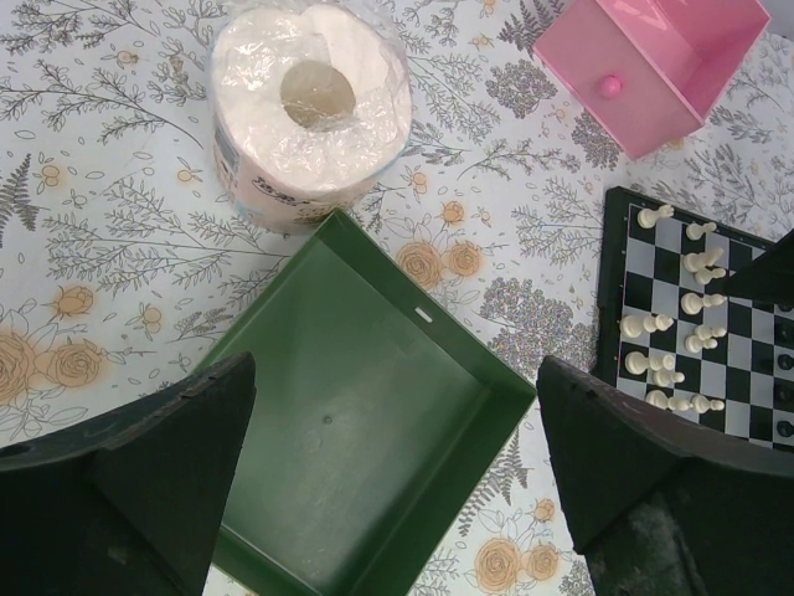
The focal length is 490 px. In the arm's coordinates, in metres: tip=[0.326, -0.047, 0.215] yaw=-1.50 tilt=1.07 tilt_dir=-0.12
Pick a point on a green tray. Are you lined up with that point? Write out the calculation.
Green tray: pixel (385, 410)
Going straight down, the gripper lands at: (298, 376)
Error right in the image ≈ 0.065 m
Error up in the image ≈ -0.023 m
Image right, in the arm's axes = (cos(yaw), sin(yaw)) = (cos(-1.50), sin(-1.50)) = (0.071, -0.997)
Image up, in the arm's axes = (-sin(yaw), cos(yaw)) = (0.997, 0.071)
Move = error right * image right + error up * image up = 0.065 * (0.071, -0.997) + (-0.023) * (0.997, 0.071) = (-0.018, -0.066) m
New position = tip + move = (0.326, -0.047) + (-0.018, -0.066) = (0.308, -0.113) m
Length of the move = sqrt((-0.018)^2 + (-0.066)^2) = 0.068 m
Lined up (within 0.02 m)? 0.068 >= 0.02, so no
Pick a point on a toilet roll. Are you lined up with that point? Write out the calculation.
Toilet roll: pixel (313, 106)
Going straight down, the gripper lands at: (298, 376)
Error right in the image ≈ -0.015 m (as if seen from straight overhead; perspective puts the point's pixel right of the landing spot)
Error up in the image ≈ 0.139 m
Image right, in the arm's axes = (cos(yaw), sin(yaw)) = (cos(-1.50), sin(-1.50)) = (0.071, -0.997)
Image up, in the arm's axes = (-sin(yaw), cos(yaw)) = (0.997, 0.071)
Move = error right * image right + error up * image up = -0.015 * (0.071, -0.997) + 0.139 * (0.997, 0.071) = (0.138, 0.025) m
New position = tip + move = (0.326, -0.047) + (0.138, 0.025) = (0.464, -0.022) m
Length of the move = sqrt(0.138^2 + 0.025^2) = 0.140 m
Lined up (within 0.02 m)? 0.140 >= 0.02, so no
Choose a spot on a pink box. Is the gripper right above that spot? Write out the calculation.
Pink box: pixel (649, 65)
Going straight down, the gripper lands at: (298, 376)
Error right in the image ≈ 0.258 m
Error up in the image ≈ 0.254 m
Image right, in the arm's axes = (cos(yaw), sin(yaw)) = (cos(-1.50), sin(-1.50)) = (0.071, -0.997)
Image up, in the arm's axes = (-sin(yaw), cos(yaw)) = (0.997, 0.071)
Move = error right * image right + error up * image up = 0.258 * (0.071, -0.997) + 0.254 * (0.997, 0.071) = (0.272, -0.239) m
New position = tip + move = (0.326, -0.047) + (0.272, -0.239) = (0.598, -0.286) m
Length of the move = sqrt(0.272^2 + (-0.239)^2) = 0.362 m
Lined up (within 0.02 m)? 0.362 >= 0.02, so no
